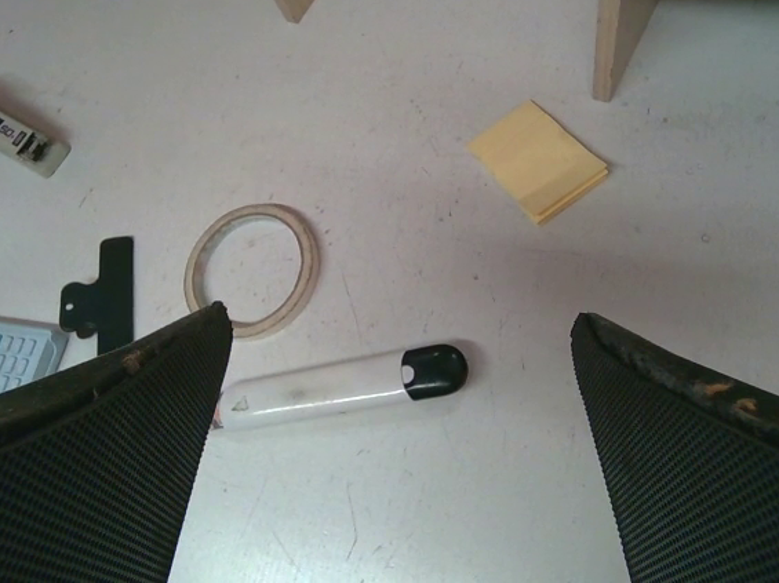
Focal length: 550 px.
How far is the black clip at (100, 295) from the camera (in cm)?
35.1
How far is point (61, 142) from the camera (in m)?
0.454
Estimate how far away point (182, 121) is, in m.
0.430
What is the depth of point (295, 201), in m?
0.373
